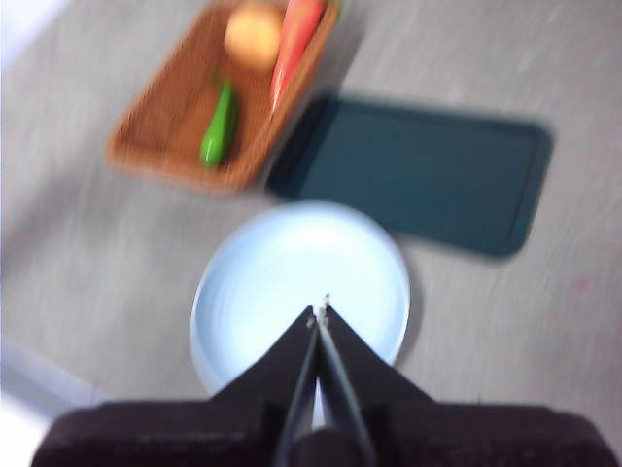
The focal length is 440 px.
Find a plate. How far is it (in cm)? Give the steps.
Location: (293, 273)
Opposite edges: (193, 307), (408, 273)
Span in the image = √((408 - 193)² + (307 - 273)²) = 218 px
Real span ≈ 20.6 cm
Depth = focal length × real span / span in the image = 440 × 20.6 / 218 = 41.6 cm
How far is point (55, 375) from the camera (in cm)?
43.8
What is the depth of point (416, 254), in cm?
40.8
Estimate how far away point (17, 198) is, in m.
0.584
